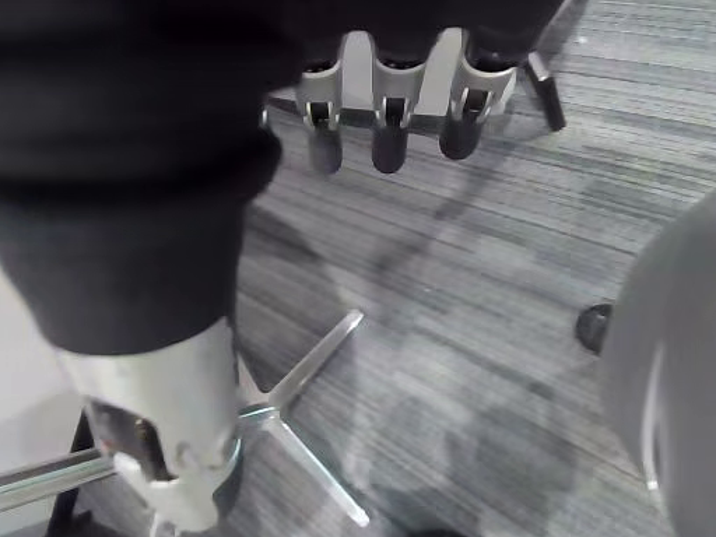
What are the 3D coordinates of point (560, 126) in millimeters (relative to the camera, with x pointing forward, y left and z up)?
(608, -278, 197)

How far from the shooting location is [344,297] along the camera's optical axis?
0.737 meters

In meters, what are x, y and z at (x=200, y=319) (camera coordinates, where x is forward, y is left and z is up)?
(0.060, 0.023, -0.007)

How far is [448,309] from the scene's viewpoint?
25.63 inches

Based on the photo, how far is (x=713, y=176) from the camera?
530 mm

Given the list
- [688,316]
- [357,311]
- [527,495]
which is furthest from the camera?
[357,311]

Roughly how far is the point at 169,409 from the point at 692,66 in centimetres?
71.4

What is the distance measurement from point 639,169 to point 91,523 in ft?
4.333

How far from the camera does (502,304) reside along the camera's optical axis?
2.025ft

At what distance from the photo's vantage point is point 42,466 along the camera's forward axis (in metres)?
0.436

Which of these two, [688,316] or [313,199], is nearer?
[688,316]

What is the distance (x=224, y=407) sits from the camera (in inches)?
2.76

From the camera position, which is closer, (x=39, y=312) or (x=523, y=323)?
(x=39, y=312)

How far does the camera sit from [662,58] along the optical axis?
0.567 metres

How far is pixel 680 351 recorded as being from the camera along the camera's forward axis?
138 mm

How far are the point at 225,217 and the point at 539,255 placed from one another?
61.0 cm

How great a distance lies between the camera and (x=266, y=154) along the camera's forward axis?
0.186ft

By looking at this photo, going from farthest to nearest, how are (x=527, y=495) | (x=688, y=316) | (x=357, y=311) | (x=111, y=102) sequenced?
(x=357, y=311) > (x=527, y=495) > (x=688, y=316) > (x=111, y=102)

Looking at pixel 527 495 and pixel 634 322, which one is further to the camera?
pixel 527 495

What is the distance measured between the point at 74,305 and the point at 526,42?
0.081 metres

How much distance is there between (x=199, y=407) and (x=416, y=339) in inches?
24.46

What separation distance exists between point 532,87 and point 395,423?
0.540 m

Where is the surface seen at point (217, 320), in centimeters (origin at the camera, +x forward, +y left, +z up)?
(6.3, 2.1, -0.8)
